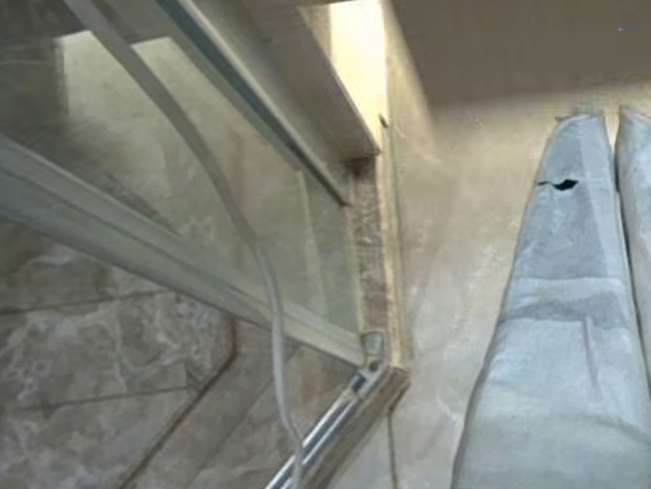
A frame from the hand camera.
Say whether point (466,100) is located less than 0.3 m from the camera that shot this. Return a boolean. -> False
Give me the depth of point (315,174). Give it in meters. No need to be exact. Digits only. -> 0.59
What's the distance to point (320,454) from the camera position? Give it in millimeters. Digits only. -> 633
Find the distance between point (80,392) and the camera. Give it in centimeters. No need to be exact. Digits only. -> 69
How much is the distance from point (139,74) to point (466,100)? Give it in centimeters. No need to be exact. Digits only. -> 43
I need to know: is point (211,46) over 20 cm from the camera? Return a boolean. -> True
